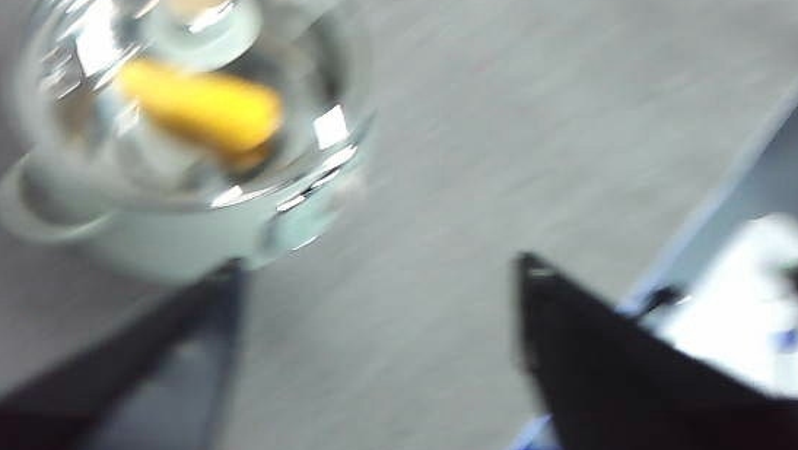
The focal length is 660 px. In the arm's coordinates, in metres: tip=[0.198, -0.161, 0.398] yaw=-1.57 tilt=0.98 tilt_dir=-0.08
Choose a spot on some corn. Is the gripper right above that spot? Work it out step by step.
Corn: pixel (202, 104)
Going straight down, the gripper lands: below the image
Error right in the image ≈ -0.100 m
Error up in the image ≈ 0.254 m
Image right, in the arm's axes = (cos(yaw), sin(yaw)) = (cos(-1.57), sin(-1.57)) = (0.001, -1.000)
Image up, in the arm's axes = (-sin(yaw), cos(yaw)) = (1.000, 0.001)
Move = error right × image right + error up × image up = -0.100 × (0.001, -1.000) + 0.254 × (1.000, 0.001) = (0.254, 0.100) m
Goal = tip + move = (0.198, -0.161) + (0.254, 0.100) = (0.452, -0.061) m
Distance to move = √(0.254² + 0.100²) = 0.273 m
Lined up (within 0.02 m)? 0.273 ≥ 0.02, so no
